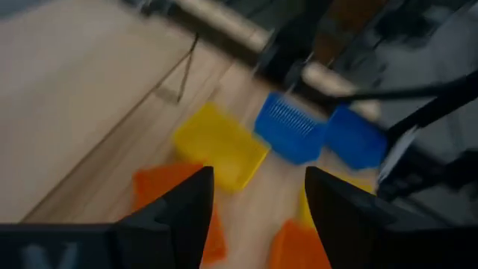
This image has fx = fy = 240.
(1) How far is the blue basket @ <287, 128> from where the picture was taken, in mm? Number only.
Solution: 591
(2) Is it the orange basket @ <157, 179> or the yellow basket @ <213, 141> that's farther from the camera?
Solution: yellow basket
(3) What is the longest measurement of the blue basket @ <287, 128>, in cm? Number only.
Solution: 16.3
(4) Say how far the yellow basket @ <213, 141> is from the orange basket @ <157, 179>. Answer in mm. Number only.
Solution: 152
